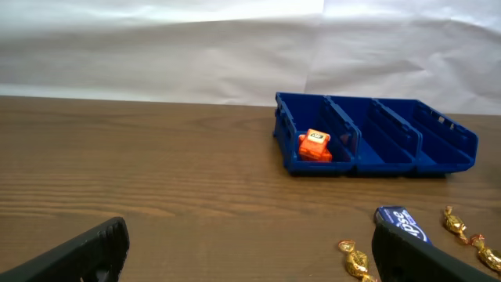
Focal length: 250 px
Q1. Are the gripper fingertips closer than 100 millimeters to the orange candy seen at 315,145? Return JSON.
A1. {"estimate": false}

